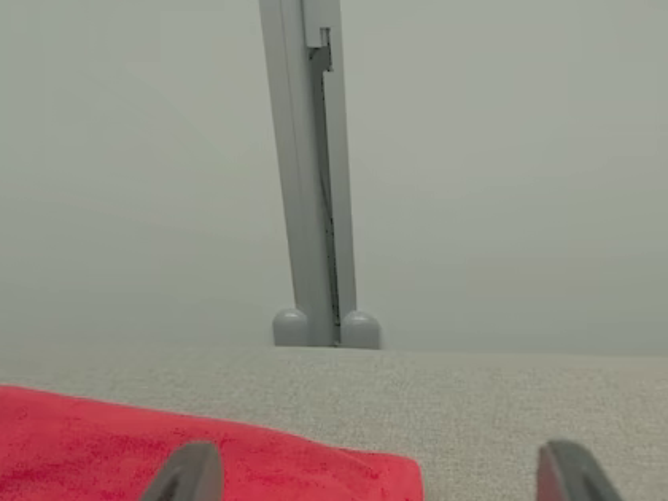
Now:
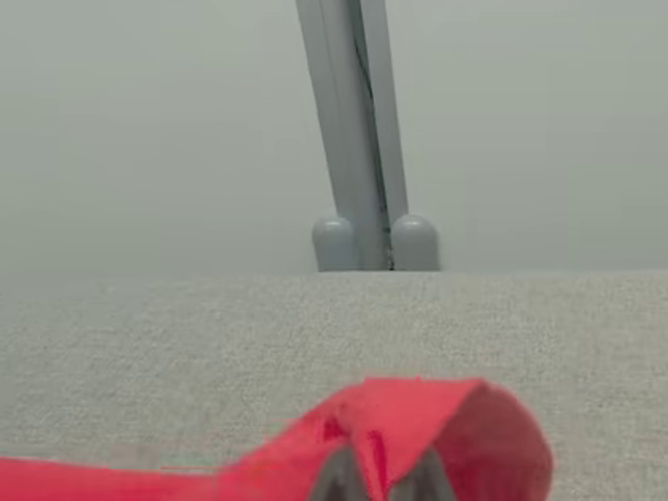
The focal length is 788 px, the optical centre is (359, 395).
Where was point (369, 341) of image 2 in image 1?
[344, 392]
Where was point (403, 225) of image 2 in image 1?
[351, 319]
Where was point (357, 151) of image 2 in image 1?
[315, 258]
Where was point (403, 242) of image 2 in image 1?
[351, 332]
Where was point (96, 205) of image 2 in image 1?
[80, 290]
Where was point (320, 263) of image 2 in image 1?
[277, 350]
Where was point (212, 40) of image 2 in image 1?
[201, 161]
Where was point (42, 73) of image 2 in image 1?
[47, 175]
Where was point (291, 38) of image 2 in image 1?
[268, 165]
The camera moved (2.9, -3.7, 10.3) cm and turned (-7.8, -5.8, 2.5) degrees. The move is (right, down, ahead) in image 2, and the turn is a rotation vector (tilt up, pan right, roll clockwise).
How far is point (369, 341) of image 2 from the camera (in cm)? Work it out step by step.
Same point in image 1: (344, 392)
Lens distortion: small
Without the rotation = (344, 392) rotated by (7.8, 5.8, -2.5) degrees = (422, 283)
Disparity in y = 283 − 341 = -58 px
Pixels from centre = 283 − 395 = -112 px
Depth = (focal length × move down − pixels from centre × move ahead) / disparity = (788 × (-3.7) − (-112) × 10.3) / (-58) = (-2915.6 − (-1153.6)) / (-58) = -1762 / (-58) = 30.4 cm
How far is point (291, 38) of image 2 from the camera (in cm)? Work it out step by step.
Same point in image 1: (268, 165)
Lens distortion: small
Without the rotation = (268, 165) rotated by (7.8, 5.8, -2.5) degrees = (333, 48)
Disparity in x = 333 − 291 = 42 px
Pixels from centre = 333 − 359 = -26 px
Depth = (focal length × move right − pixels from centre × move ahead) / disparity = (788 × 2.9 − (-26) × 10.3) / 42 = (2285.2 − (-267.8)) / 42 = 2553 / 42 = 60.8 cm
